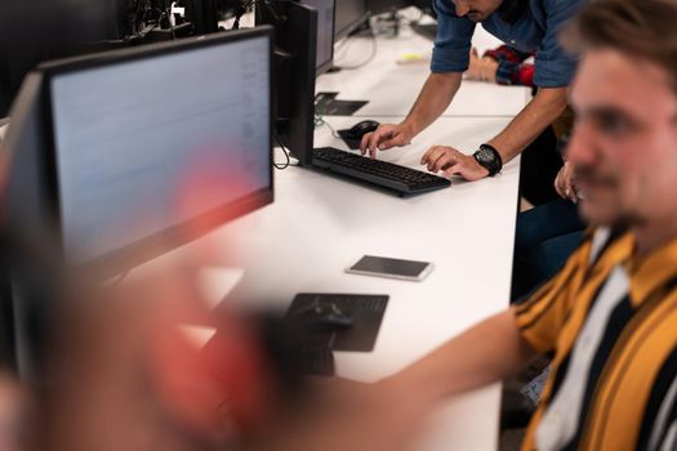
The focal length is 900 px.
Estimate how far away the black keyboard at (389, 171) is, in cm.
199.8
